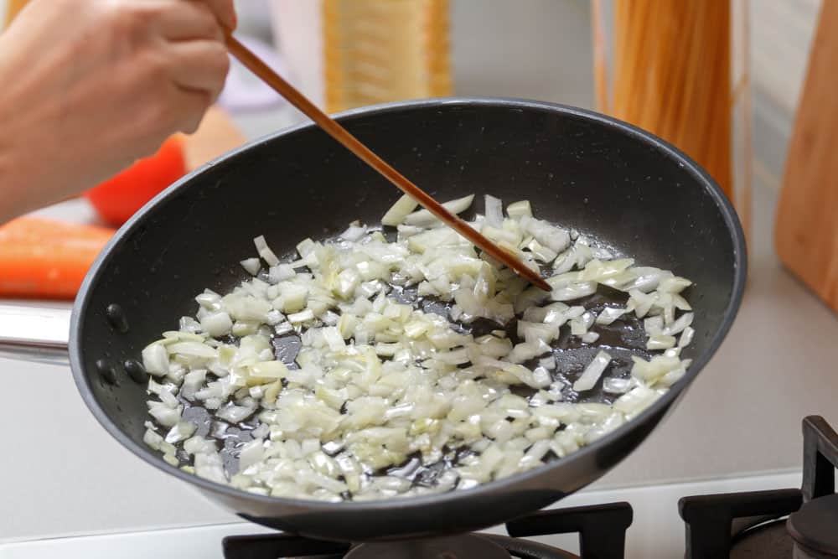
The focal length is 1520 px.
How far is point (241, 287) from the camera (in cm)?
69.3
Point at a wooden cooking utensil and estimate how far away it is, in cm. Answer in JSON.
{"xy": [378, 161], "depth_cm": 60.2}
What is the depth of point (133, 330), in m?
0.64
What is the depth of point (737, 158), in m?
0.87
